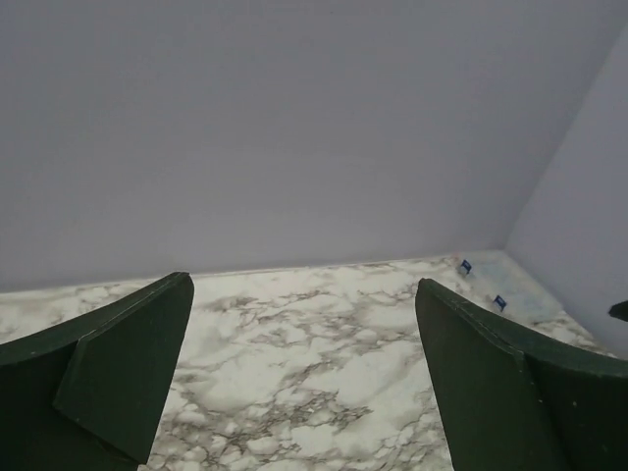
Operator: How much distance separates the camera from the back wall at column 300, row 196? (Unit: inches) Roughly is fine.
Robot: 28 in
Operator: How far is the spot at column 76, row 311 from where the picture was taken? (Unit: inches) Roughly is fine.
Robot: 24 in
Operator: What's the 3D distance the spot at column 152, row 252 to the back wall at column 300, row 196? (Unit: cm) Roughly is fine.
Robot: 28 cm
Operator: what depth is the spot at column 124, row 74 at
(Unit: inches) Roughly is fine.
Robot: 20 in
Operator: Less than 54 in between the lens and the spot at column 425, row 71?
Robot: yes
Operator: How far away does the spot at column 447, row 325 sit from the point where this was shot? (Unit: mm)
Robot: 111 mm
